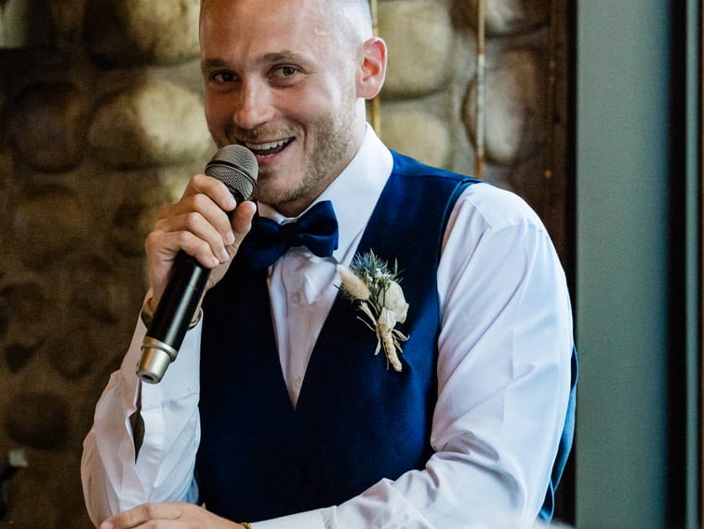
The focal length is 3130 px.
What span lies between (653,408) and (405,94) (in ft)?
2.60

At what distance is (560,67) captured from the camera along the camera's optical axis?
6.11 m

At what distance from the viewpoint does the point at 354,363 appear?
4.21 m

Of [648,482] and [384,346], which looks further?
[648,482]

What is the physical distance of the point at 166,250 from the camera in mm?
4054

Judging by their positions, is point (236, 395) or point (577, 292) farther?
point (577, 292)

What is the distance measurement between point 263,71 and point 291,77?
41 mm

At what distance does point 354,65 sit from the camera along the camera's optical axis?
452 centimetres

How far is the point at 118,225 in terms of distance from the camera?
6490 millimetres

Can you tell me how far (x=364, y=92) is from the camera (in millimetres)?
4654

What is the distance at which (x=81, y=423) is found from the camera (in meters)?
6.66

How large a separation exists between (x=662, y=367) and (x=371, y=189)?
1586 millimetres

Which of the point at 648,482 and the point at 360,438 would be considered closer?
the point at 360,438

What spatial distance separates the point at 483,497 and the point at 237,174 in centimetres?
56

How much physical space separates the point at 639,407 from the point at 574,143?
0.52m

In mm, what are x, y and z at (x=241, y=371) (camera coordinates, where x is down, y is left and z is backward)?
(149, 155, -4383)

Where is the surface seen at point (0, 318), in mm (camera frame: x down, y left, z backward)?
(121, 782, -6953)

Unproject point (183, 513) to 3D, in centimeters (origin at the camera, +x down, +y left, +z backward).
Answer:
(30, 20, -381)

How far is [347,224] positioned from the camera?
450cm

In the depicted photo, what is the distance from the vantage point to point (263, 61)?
4357 millimetres

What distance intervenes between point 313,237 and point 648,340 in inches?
67.0
